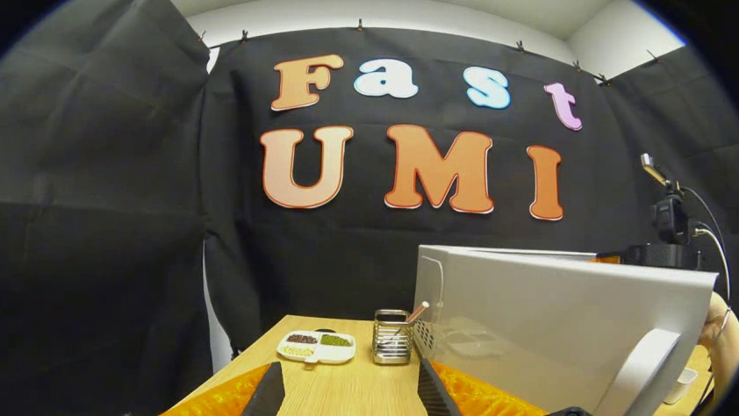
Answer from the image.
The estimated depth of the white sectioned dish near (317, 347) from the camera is 0.500 meters.
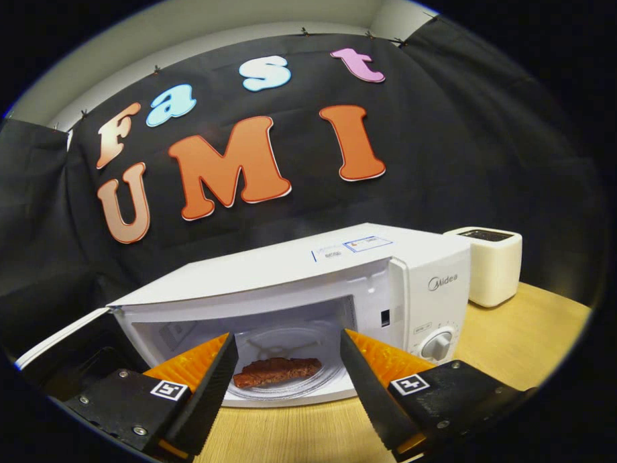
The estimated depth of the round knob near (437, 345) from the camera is 0.158 meters.
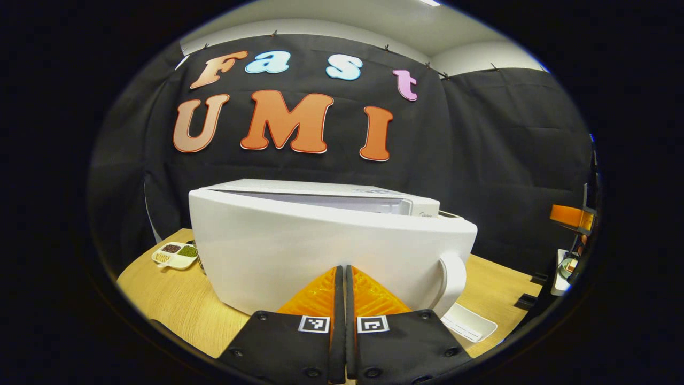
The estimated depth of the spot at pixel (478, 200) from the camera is 0.681 meters.
